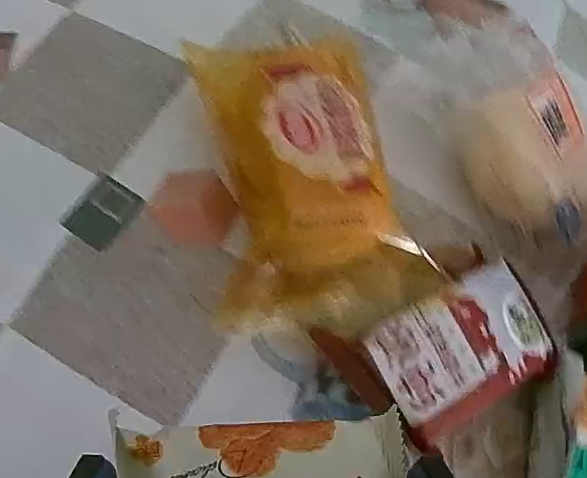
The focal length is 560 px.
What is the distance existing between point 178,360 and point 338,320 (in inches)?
2.09

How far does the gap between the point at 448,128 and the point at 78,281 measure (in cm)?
16.1

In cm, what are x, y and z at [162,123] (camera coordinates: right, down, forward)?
(-4.9, -4.4, 20.6)

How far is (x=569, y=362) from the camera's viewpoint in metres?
0.177

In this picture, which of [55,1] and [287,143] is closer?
[287,143]

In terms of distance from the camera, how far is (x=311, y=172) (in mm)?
158

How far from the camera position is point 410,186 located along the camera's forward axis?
216 mm

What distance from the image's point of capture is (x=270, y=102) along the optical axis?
0.553ft

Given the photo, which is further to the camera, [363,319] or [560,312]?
[560,312]

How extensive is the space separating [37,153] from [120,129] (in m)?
0.032

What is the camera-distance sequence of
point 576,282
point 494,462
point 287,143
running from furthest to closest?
point 576,282
point 494,462
point 287,143

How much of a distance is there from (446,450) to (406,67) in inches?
6.33

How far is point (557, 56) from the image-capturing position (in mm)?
268

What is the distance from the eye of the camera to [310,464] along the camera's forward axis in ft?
0.354

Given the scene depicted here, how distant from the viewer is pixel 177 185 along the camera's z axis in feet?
0.647

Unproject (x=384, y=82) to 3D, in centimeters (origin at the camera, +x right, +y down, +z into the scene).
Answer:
(3.9, -6.8, 23.4)

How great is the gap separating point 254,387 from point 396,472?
77mm

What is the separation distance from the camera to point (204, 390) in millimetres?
173

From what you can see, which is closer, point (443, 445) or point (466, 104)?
point (443, 445)

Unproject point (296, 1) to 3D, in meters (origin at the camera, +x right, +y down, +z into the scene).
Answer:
(0.003, -0.110, 0.242)

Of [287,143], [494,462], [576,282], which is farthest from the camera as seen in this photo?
[576,282]

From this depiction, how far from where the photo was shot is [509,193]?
193 millimetres

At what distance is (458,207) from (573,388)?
0.083 m
